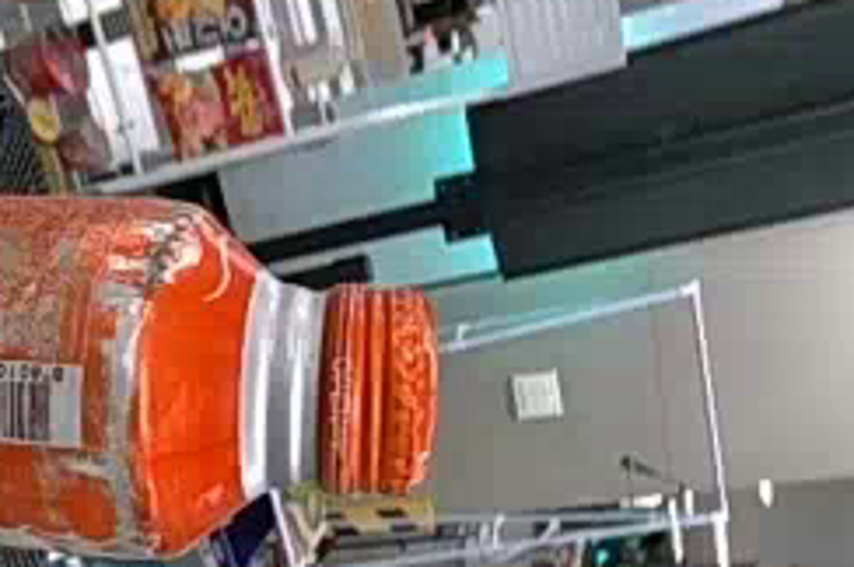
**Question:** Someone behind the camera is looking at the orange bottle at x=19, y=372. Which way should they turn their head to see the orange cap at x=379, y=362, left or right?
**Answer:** Right

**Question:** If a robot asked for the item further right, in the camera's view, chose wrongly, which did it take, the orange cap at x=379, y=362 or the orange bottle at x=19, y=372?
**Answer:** The orange bottle

